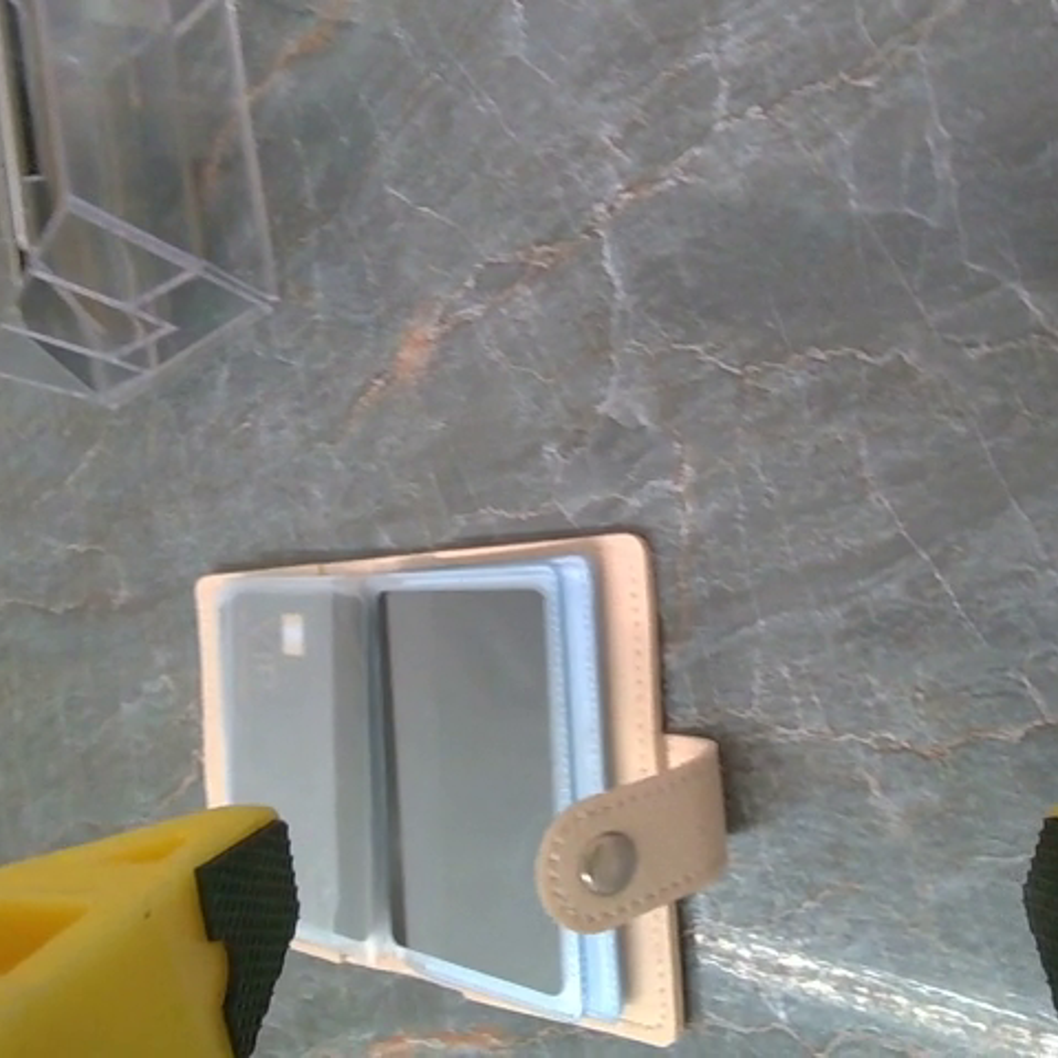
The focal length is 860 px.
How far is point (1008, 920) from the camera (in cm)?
14.2
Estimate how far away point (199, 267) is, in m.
0.22
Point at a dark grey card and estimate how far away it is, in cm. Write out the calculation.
Pixel: (463, 651)
Endpoints: (462, 591), (479, 970)
Span in the image = √((479 - 462)² + (970 - 591)²) = 379 px
Real span ≈ 8.5 cm
Depth = focal length × real span / span in the image = 860 × 8.5 / 379 = 19.3 cm
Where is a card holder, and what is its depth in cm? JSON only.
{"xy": [635, 847], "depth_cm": 15.0}
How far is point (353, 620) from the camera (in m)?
0.21
